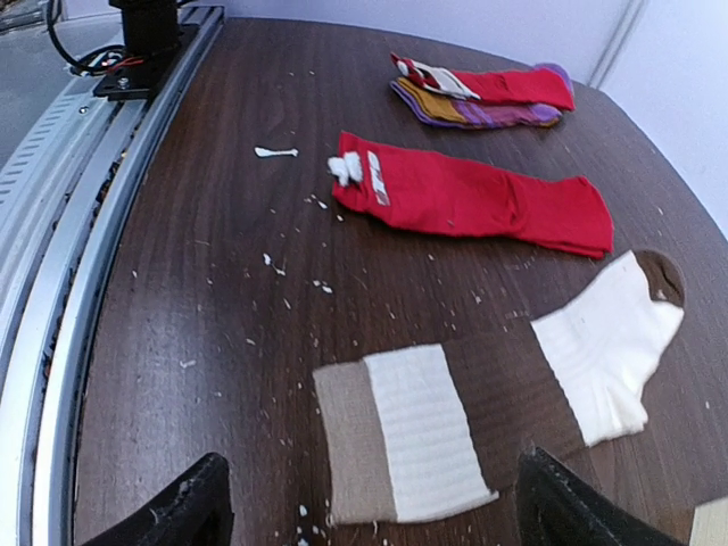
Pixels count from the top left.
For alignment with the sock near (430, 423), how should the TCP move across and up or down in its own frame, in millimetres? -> Shift 28 mm right and 49 mm down.
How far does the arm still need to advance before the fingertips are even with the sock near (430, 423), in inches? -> 2.6 in in the pointing direction.
